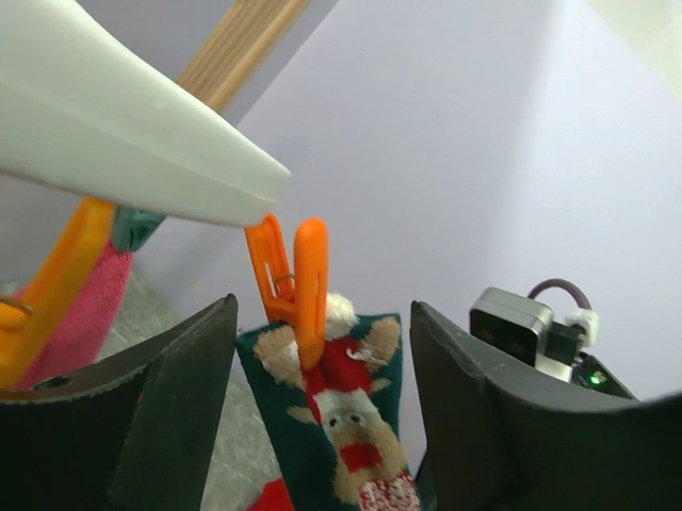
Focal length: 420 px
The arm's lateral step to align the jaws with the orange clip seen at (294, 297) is 1 centimetre left.
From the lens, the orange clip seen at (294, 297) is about 15 centimetres away.
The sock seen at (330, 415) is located 5 centimetres from the end effector's fingertips.
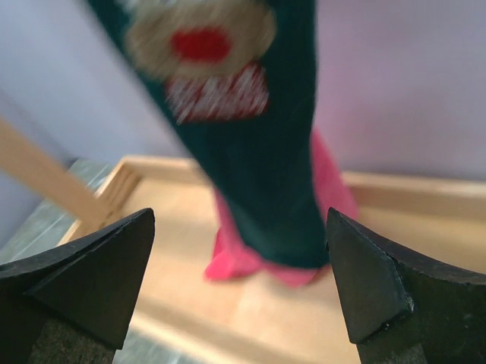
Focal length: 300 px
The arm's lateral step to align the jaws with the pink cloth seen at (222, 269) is 3 centimetres left.
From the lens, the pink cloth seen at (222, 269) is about 36 centimetres away.
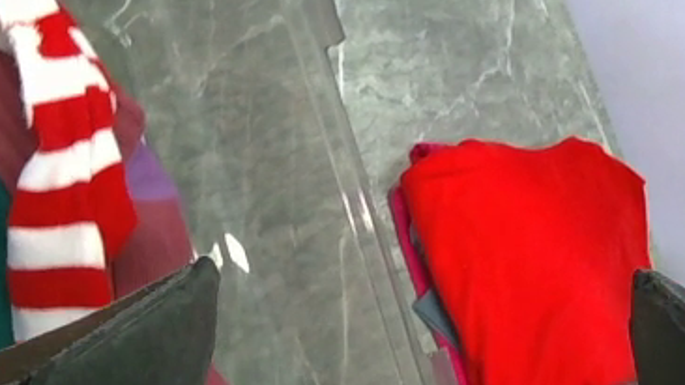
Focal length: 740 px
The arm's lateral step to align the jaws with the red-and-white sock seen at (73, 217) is 14 centimetres left.
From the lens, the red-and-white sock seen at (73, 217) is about 27 centimetres away.
